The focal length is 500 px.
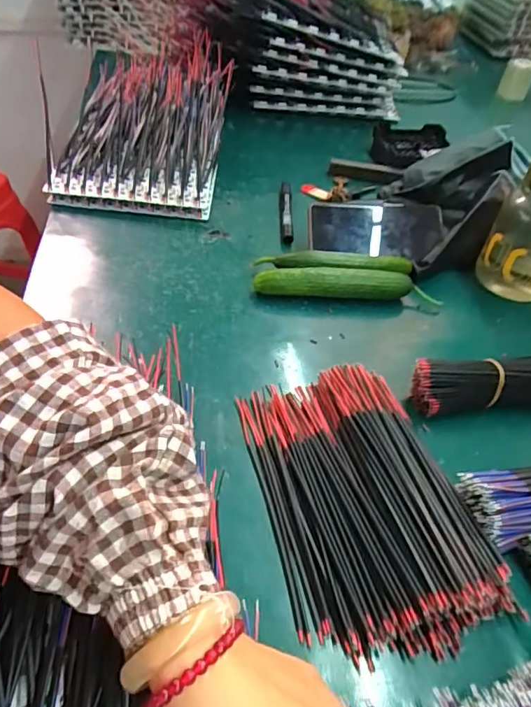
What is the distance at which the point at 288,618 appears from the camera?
0.314 meters

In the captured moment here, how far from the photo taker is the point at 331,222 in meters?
0.598

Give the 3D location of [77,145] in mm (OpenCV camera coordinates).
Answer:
(-253, -280, 671)

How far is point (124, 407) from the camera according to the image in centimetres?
25.1

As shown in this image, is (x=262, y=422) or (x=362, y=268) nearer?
(x=262, y=422)

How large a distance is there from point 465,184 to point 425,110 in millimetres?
530

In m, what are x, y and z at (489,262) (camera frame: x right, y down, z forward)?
(0.261, -0.106, 0.588)

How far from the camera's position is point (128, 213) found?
613mm

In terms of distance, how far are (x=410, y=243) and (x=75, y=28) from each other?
0.834m

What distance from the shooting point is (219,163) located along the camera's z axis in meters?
0.708

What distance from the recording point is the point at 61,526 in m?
0.230

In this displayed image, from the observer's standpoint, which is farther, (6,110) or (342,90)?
(6,110)

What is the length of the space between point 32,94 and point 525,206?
1.178 meters

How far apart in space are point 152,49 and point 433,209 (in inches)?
28.28

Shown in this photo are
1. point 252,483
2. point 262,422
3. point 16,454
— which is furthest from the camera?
point 262,422

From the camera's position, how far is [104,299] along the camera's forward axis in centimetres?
50.6

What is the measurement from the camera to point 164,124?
68.7cm

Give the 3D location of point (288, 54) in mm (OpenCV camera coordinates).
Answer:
(38, -494, 826)

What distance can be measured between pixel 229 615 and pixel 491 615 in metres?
0.198

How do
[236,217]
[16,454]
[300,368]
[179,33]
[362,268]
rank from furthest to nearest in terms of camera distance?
[179,33] → [236,217] → [362,268] → [300,368] → [16,454]

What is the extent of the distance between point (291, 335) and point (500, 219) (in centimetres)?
27.3

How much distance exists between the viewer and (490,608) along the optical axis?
32.5cm
